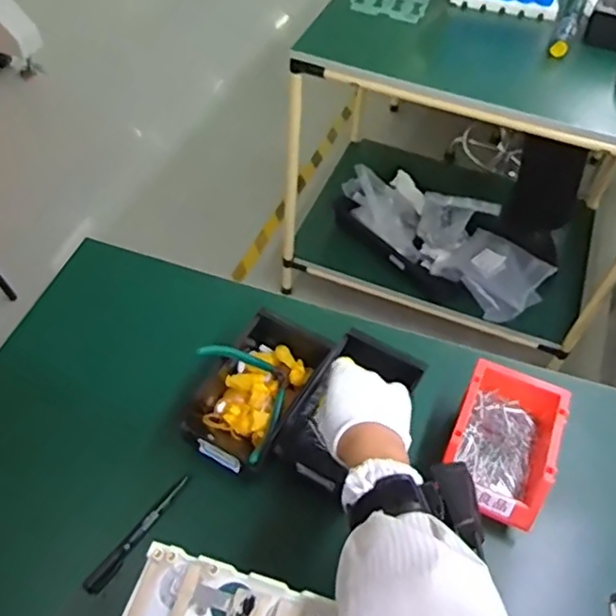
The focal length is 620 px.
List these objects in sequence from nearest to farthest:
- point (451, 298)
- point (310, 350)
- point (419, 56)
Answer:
point (310, 350), point (419, 56), point (451, 298)

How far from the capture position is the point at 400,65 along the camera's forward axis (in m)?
1.439

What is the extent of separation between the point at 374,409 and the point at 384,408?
0.012m

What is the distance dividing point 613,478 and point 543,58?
1.059 meters

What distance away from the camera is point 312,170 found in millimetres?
2479

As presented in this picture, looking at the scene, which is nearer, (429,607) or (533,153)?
(429,607)

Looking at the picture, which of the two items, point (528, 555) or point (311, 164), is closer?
point (528, 555)

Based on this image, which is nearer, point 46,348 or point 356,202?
point 46,348

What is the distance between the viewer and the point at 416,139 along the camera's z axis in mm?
2569

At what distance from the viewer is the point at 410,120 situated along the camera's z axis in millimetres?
2585

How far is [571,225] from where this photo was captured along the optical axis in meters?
2.015

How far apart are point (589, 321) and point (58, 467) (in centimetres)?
136.2

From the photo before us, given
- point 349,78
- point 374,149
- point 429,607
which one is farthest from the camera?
point 374,149

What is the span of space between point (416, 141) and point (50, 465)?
213.0 centimetres

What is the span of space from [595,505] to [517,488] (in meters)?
0.170

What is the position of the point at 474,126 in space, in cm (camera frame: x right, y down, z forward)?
(67.1, -73.2, 249.8)

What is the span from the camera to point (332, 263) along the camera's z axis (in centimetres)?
191.1

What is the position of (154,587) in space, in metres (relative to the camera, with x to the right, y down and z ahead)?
(-0.119, 0.217, 0.481)

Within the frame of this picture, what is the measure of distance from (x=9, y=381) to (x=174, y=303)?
0.241 meters

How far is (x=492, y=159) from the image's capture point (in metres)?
2.471

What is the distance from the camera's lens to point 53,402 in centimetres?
82.4

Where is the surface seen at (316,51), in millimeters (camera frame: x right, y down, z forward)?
(21, -589, 1421)

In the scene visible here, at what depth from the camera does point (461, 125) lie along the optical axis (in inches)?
97.80
